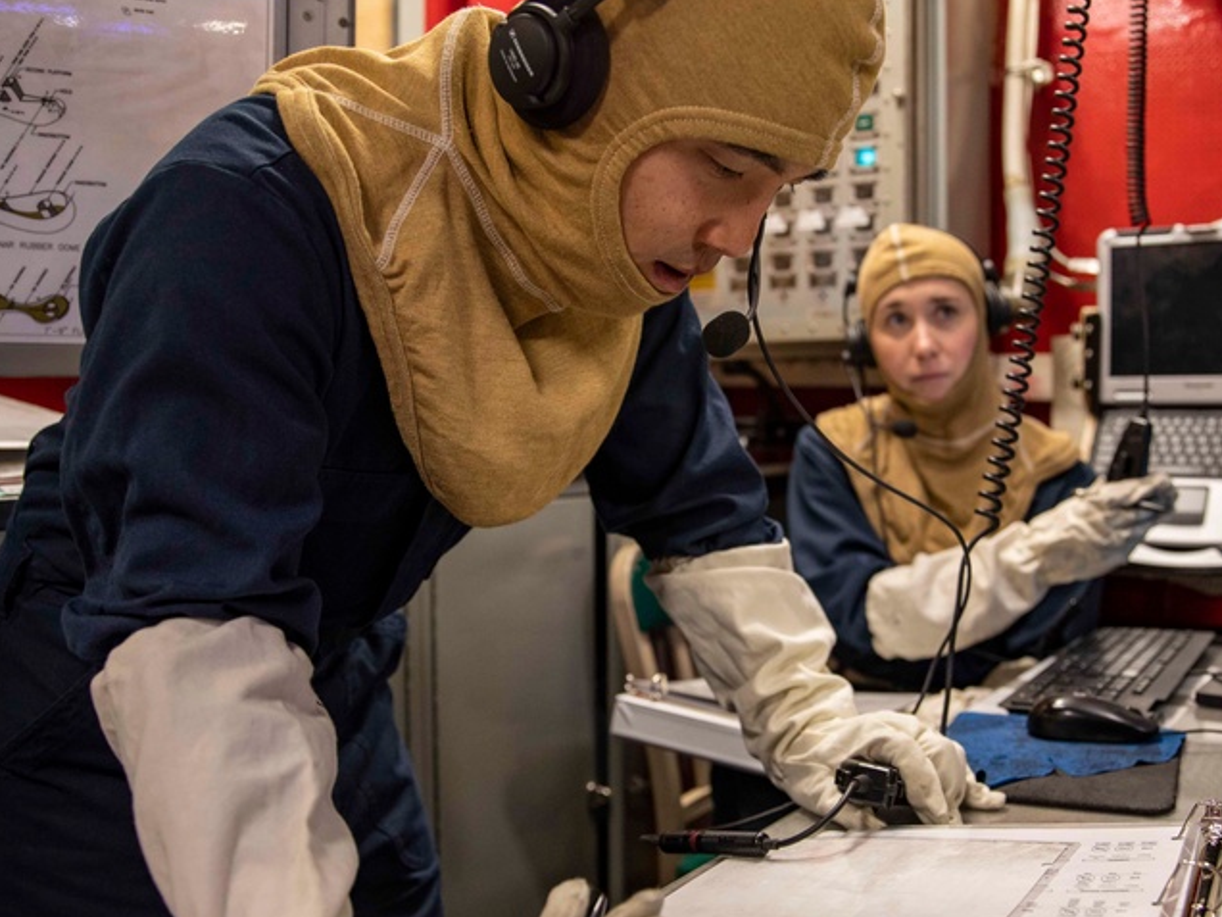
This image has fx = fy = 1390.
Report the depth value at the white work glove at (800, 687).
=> It's 1118 mm away.
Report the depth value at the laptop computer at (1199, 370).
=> It's 2008 mm away.
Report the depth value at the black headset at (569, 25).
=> It's 887 mm away.
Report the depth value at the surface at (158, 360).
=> It's 766 mm away.
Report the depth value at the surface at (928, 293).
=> It's 1903 mm away.
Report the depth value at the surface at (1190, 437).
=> It's 1996 mm away.
